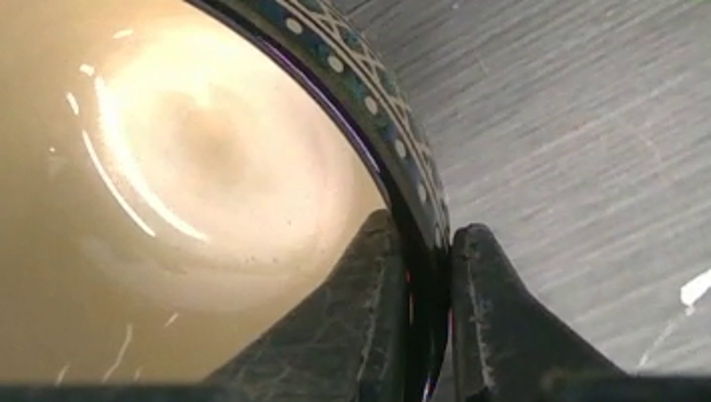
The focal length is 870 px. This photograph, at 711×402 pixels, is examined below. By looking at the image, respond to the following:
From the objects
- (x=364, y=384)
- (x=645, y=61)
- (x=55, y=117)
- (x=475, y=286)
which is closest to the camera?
(x=364, y=384)

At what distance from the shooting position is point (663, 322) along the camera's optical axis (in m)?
0.23

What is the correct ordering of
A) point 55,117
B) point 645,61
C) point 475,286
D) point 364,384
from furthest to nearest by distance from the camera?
point 645,61
point 55,117
point 475,286
point 364,384

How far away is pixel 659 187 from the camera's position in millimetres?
208

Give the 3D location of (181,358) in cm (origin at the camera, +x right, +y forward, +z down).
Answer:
(-3.4, 18.1, 3.1)

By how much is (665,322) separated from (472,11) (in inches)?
3.83

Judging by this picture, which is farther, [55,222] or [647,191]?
[647,191]

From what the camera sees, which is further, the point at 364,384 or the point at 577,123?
the point at 577,123

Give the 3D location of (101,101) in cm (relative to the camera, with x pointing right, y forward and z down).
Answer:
(-4.8, 17.2, -1.9)

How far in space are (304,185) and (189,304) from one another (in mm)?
35

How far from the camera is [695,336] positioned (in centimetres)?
22.4

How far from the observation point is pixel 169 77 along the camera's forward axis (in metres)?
0.17

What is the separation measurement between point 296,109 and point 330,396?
0.312ft

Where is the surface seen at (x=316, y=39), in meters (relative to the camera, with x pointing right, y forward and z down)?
(-0.005, 0.120, -0.022)

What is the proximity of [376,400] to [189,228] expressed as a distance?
0.10 m

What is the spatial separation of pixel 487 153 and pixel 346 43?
3.83 inches

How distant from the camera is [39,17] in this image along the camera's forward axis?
0.510 ft

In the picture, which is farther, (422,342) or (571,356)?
(422,342)

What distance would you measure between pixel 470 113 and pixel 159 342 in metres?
0.09

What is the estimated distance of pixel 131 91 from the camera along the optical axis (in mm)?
172

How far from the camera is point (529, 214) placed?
0.22m

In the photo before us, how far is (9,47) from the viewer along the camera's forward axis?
6.23 inches

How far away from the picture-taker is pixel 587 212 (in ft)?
0.71
